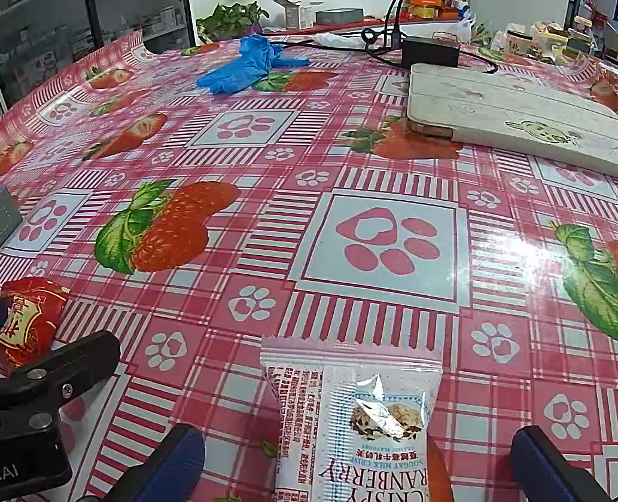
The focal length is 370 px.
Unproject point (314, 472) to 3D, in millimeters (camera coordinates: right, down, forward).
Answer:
(0, 53, 78)

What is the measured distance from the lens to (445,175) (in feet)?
0.667

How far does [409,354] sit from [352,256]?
0.060 metres

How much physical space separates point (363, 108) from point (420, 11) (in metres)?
3.104

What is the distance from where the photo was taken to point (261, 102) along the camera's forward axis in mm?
315

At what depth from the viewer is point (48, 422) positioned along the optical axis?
0.078 m

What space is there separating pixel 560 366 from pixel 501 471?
5.0 centimetres

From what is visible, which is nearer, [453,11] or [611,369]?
[611,369]

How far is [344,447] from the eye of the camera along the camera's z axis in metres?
0.083

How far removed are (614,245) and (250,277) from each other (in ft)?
0.632

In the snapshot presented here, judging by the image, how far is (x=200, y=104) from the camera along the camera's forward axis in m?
0.337

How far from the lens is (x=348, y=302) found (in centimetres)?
14.1

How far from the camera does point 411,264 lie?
0.501ft

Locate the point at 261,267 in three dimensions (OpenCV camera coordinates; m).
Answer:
(-0.021, 0.007, 0.160)

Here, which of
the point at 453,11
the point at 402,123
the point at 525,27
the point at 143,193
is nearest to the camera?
the point at 143,193

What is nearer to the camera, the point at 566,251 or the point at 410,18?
the point at 566,251

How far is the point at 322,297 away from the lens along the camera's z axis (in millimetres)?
144

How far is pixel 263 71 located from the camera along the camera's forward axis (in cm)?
38.0

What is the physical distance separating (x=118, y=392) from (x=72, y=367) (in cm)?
2.5

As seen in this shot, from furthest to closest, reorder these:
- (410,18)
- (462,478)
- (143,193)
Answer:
1. (410,18)
2. (143,193)
3. (462,478)

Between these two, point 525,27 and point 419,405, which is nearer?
point 419,405

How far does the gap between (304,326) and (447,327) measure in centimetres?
5.4

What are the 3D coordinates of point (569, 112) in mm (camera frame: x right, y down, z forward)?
(241, -150, 276)
